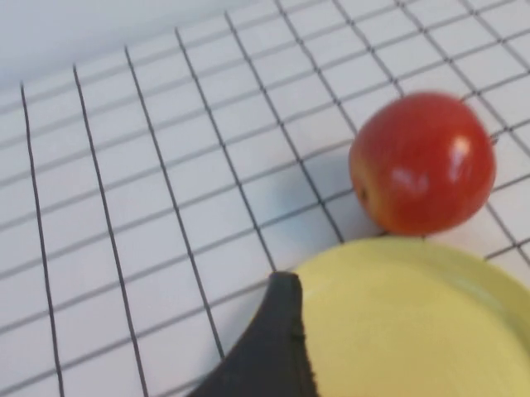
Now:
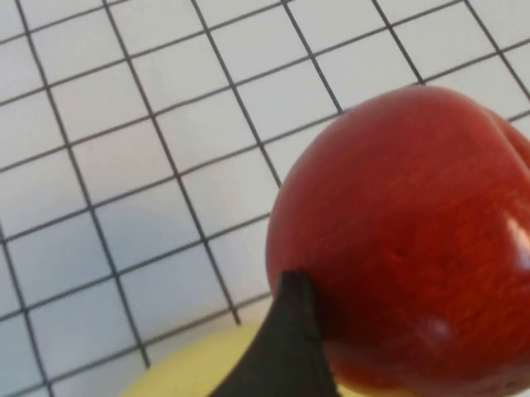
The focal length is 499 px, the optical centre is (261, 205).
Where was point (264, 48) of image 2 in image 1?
[358, 78]
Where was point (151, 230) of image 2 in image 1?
[282, 194]
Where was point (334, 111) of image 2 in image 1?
hidden
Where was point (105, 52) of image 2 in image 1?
[246, 89]
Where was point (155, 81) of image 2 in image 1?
[281, 103]
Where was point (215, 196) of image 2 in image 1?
[329, 169]
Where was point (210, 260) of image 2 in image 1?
[328, 210]
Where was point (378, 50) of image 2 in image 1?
[442, 73]
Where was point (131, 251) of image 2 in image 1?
[268, 207]
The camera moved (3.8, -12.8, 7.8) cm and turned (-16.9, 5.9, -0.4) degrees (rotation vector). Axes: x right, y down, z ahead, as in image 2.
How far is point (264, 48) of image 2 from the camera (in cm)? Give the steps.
Same point in image 1: (358, 78)
Lens distortion: small
With the camera's turn undone = (358, 78) rotated by (16.9, -5.9, 0.4) degrees = (316, -93)
Parallax in y = -93 - 48 = -141 px
Pixels from centre = -93 - 205 = -298 px
Depth = (focal length * move down - pixels from centre * move ahead) / parallax = (499 * (-12.8) - (-298) * 7.8) / (-141) = (-6387.2 - (-2324.4)) / (-141) = -4062.8 / (-141) = 28.8 cm
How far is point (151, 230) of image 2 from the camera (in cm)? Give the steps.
Same point in image 1: (282, 194)
Lens distortion: small
With the camera's turn undone = (282, 194) rotated by (16.9, -5.9, 0.4) degrees = (231, 41)
Parallax in y = 41 - 230 = -189 px
Pixels from centre = 41 - 205 = -164 px
Depth = (focal length * move down - pixels from centre * move ahead) / parallax = (499 * (-12.8) - (-164) * 7.8) / (-189) = (-6387.2 - (-1279.2)) / (-189) = -5108 / (-189) = 27.0 cm
